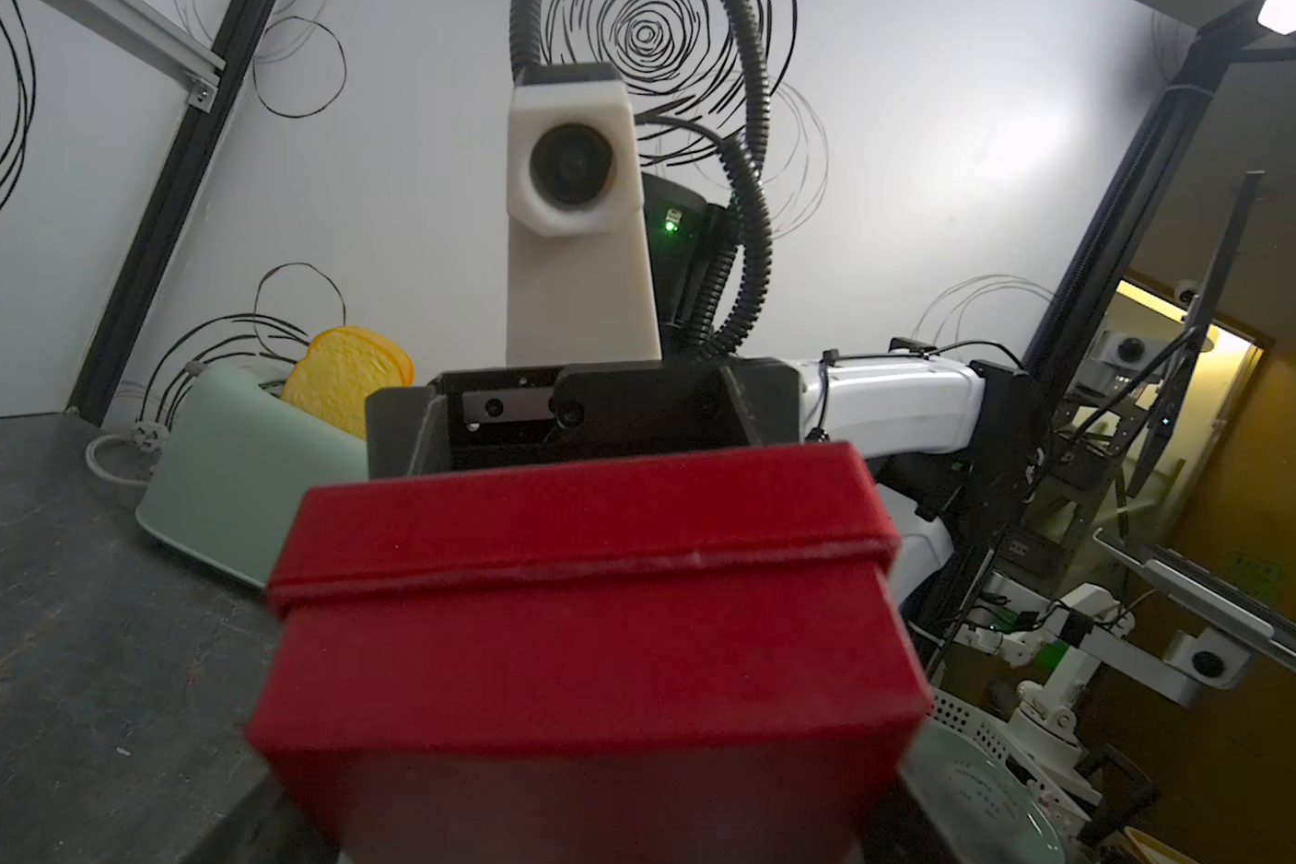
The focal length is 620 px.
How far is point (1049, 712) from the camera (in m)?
1.122
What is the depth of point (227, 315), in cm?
76.7
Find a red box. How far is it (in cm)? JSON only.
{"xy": [601, 733], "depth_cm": 7.6}
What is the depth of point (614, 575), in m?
0.088
